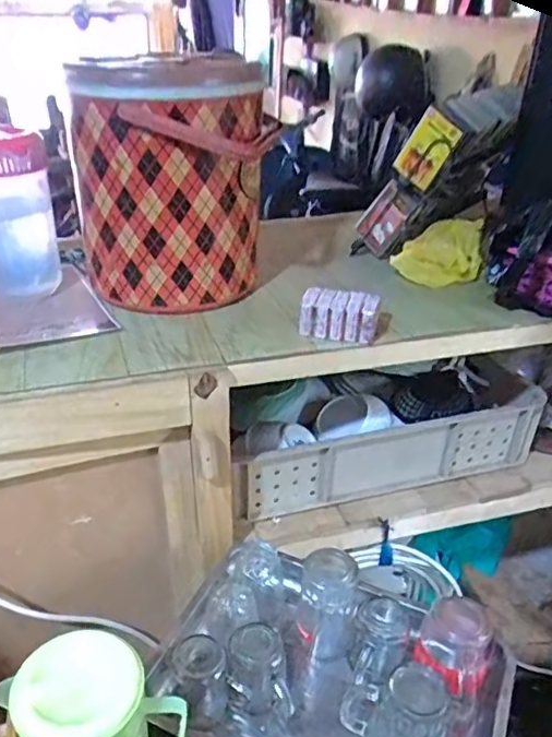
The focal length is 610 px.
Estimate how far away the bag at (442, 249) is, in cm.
100.4
